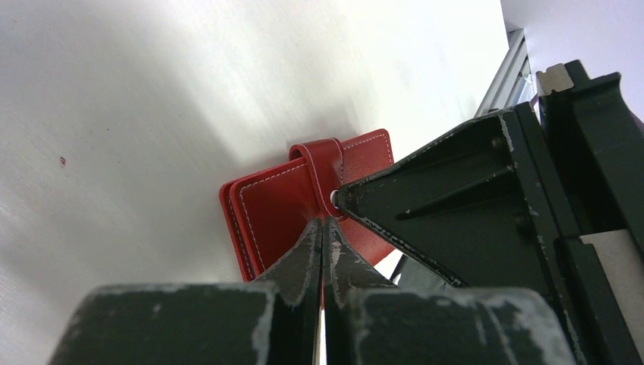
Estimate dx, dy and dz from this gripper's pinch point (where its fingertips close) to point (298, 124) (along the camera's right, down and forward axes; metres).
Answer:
(-0.013, -0.049, 0.017)

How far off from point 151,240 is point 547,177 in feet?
0.425

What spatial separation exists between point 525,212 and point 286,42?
0.418ft

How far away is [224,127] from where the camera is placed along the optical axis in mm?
137

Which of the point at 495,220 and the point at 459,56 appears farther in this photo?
the point at 459,56

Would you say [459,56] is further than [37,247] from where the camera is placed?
Yes

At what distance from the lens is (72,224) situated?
10.0 centimetres

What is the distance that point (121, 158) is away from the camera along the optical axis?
109 mm

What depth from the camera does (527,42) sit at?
0.503m

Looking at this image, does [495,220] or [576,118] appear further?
[495,220]

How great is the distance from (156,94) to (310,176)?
2.77 inches

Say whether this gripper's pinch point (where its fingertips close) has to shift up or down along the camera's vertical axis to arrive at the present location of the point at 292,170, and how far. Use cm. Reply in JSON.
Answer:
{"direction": "up", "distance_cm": 2.4}

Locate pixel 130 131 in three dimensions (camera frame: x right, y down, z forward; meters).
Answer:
(-0.067, -0.018, 0.111)

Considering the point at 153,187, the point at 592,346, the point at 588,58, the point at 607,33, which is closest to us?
the point at 592,346

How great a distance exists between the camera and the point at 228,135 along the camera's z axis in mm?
138

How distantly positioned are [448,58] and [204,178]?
10.08 inches

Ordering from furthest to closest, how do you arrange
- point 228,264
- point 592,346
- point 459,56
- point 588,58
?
point 588,58 → point 459,56 → point 228,264 → point 592,346

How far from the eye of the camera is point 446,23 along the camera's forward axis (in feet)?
0.968

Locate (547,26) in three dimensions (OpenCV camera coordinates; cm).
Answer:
(32.2, -22.9, 47.4)

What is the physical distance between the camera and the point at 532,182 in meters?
0.094

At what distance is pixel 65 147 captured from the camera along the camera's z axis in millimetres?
99

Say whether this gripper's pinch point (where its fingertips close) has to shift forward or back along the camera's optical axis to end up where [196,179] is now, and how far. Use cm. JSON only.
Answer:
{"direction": "back", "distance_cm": 2.1}

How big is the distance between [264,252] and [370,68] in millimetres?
138

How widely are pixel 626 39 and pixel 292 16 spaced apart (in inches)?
20.23

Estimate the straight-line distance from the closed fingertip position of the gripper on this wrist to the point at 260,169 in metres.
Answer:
0.038

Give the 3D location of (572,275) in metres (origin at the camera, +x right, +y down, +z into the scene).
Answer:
(0.057, 0.021, 0.075)

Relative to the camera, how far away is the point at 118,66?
0.109m
